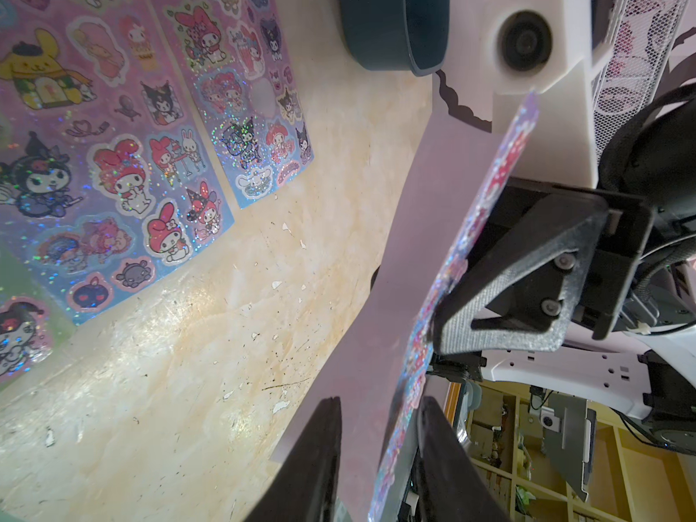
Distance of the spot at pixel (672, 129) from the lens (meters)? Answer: around 0.134 meters
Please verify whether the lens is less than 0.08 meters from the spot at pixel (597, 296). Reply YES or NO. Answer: NO
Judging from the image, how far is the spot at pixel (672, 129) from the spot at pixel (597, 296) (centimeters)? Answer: around 9.6 centimeters
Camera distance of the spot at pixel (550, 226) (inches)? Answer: around 4.1 inches
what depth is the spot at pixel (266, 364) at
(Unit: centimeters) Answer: around 24.1 centimeters
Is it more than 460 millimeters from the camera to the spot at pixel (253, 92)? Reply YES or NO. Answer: NO
